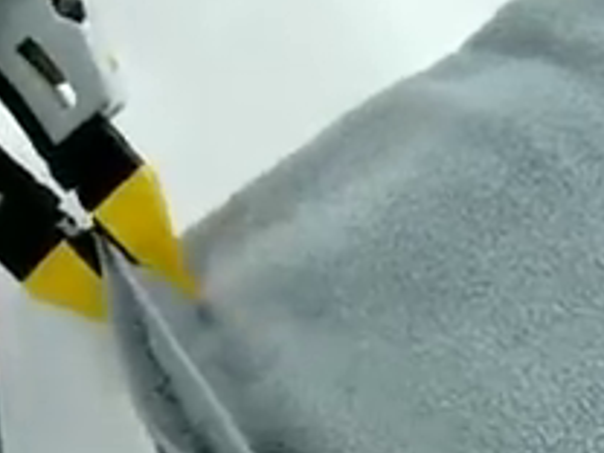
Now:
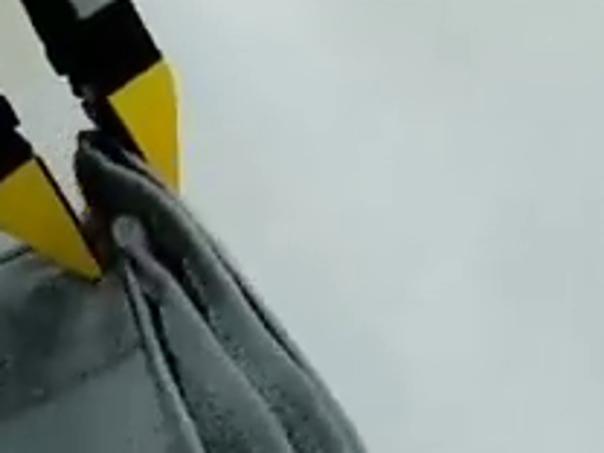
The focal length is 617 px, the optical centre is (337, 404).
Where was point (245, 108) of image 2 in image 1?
out of view
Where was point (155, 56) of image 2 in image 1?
moved
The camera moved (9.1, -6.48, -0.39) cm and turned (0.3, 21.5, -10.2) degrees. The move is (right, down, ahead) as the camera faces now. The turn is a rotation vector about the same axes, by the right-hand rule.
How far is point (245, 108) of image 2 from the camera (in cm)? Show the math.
Same point in image 1: out of view, so can't triangulate
Estimated depth: about 23.9 cm
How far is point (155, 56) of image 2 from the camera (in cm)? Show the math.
Same point in image 1: it moved, so can't triangulate
Estimated depth: about 14.8 cm
